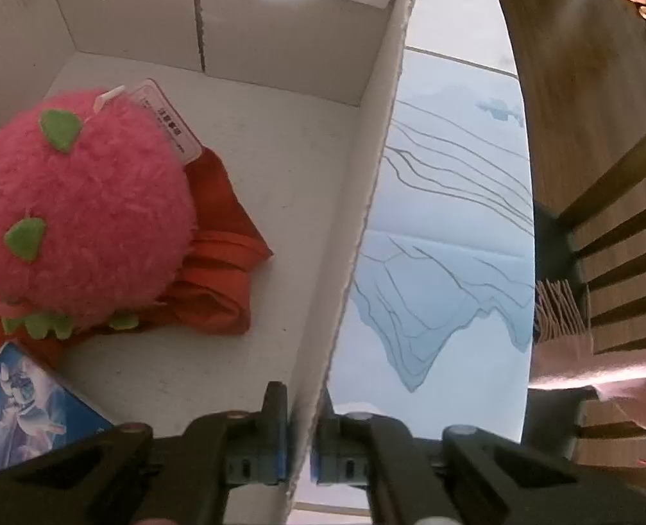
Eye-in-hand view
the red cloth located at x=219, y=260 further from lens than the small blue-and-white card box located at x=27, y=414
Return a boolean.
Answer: true
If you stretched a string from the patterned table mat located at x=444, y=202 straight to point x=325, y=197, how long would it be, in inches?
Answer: 3 in
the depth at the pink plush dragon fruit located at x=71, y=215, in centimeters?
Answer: 15 cm
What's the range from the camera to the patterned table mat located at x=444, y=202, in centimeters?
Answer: 28 cm
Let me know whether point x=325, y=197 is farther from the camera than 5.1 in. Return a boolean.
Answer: true
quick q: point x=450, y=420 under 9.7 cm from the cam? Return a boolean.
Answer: false
